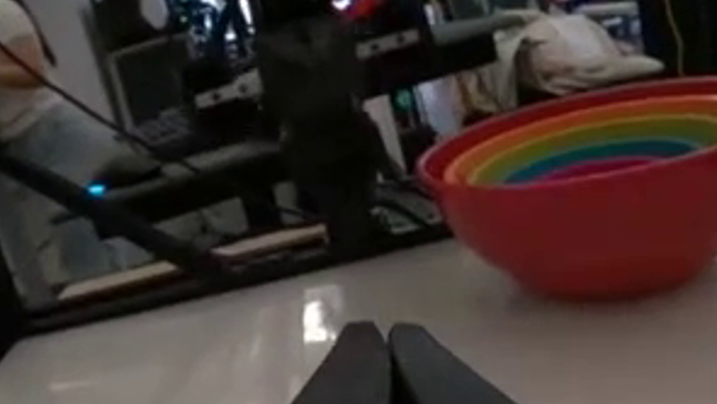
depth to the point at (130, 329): 73 cm
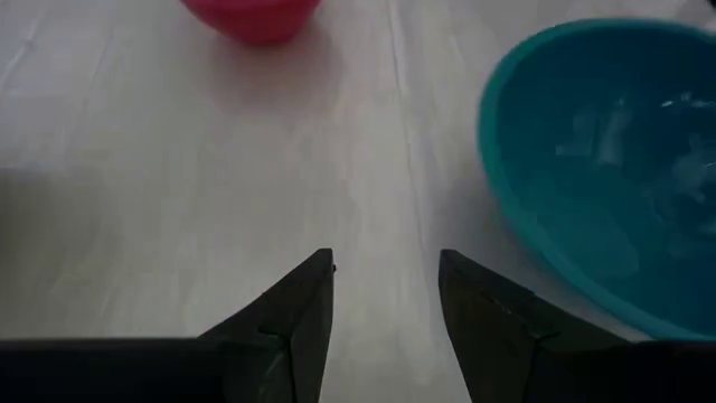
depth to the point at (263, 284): 19 cm
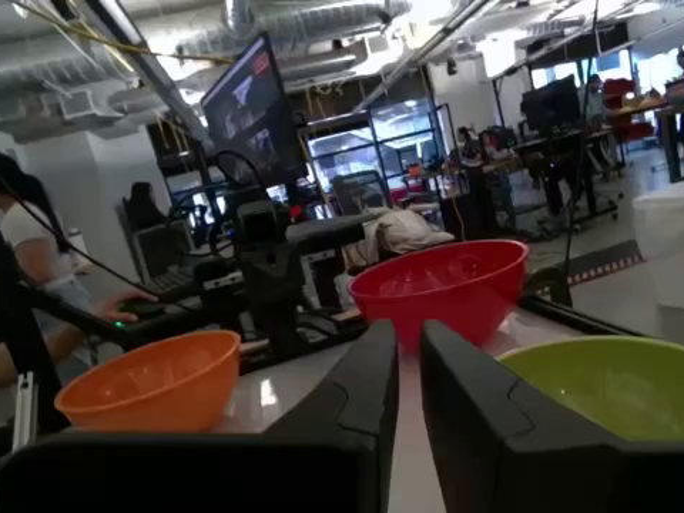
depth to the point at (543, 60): 511 cm
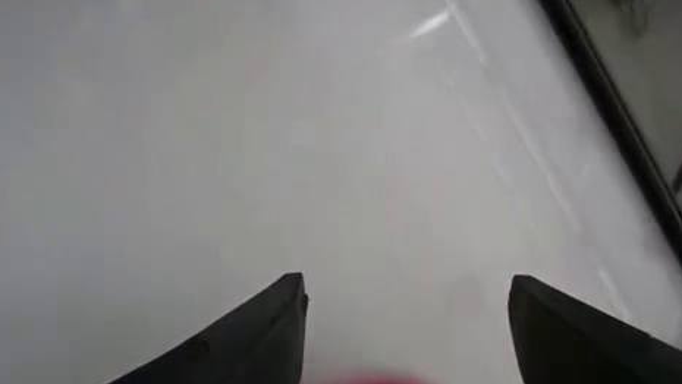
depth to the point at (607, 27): 218 cm
